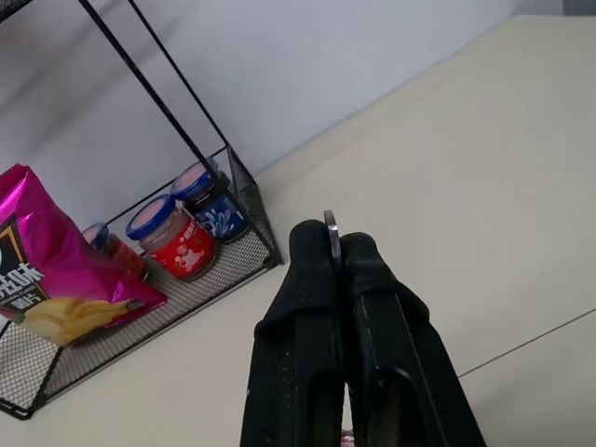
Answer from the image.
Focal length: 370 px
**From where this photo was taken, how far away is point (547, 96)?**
Approx. 34.2 centimeters

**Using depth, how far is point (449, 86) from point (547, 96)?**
Approx. 13.5 centimeters

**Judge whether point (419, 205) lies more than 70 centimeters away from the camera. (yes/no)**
No

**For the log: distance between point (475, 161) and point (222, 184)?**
Approx. 21.8 centimeters

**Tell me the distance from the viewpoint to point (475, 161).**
Approx. 31.8 centimeters

